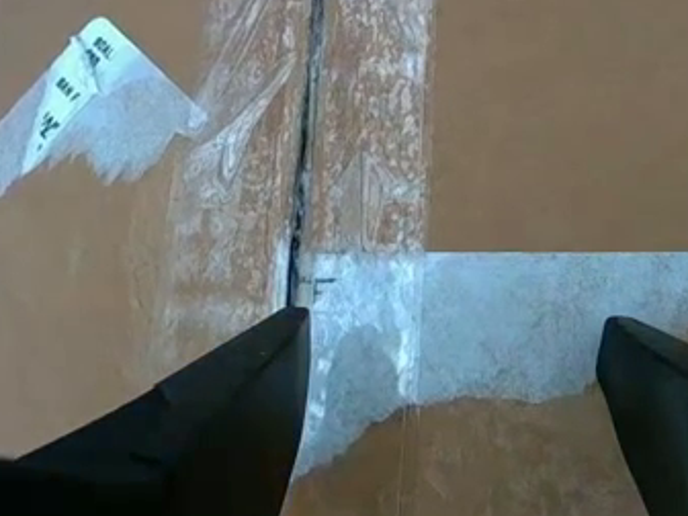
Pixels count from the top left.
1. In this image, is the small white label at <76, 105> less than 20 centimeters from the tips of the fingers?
Yes
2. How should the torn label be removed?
Peel it slowly from an edge.
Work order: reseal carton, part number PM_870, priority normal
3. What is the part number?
PM_870
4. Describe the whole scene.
Two black gripper fingers reach in from the bottom of the view toward a brown cardboard surface. A dark seam runs between strips of clear, wrinkled tape. Torn pieces of white label are stuck on both sides of the seam.
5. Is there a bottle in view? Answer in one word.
No
